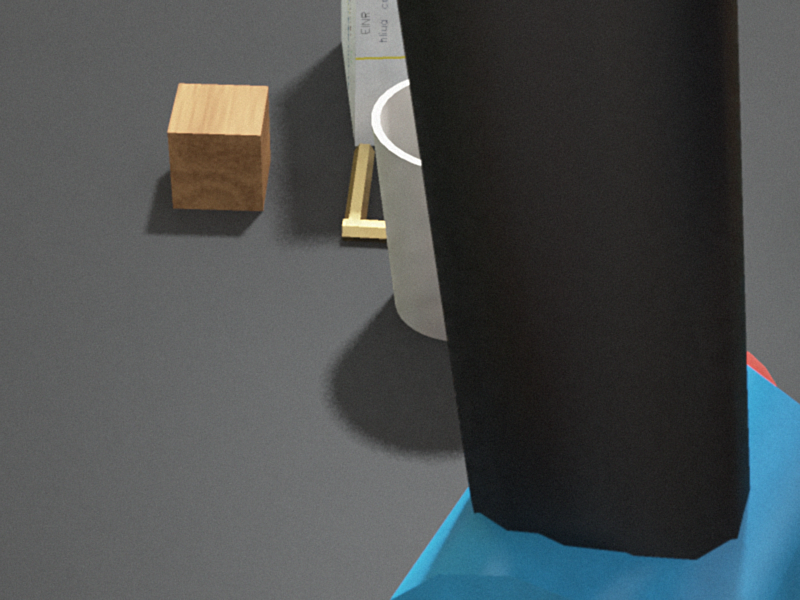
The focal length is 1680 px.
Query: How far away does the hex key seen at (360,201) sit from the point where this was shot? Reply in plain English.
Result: Seen from the camera, the hex key seen at (360,201) lies at a depth of 72.5 cm.
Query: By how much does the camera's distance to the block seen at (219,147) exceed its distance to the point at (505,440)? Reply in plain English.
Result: The camera's distance to the block seen at (219,147) is greater than its distance to the point at (505,440) by 36.6 cm.
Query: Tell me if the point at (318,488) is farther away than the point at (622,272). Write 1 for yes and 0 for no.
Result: 1
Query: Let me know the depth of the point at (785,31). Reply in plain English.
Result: The point at (785,31) has a depth from the camera of 86.6 cm.
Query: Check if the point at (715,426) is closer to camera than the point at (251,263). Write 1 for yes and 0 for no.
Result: 1
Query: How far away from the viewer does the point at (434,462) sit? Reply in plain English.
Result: In camera coordinates, the point at (434,462) has a depth of 61.2 cm.
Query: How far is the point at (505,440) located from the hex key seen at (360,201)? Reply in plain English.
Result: A straight line from the point at (505,440) to the hex key seen at (360,201) would be 38.8 cm long.
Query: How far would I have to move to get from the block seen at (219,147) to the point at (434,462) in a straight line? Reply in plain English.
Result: The distance of the block seen at (219,147) from the point at (434,462) is about 18.2 cm.
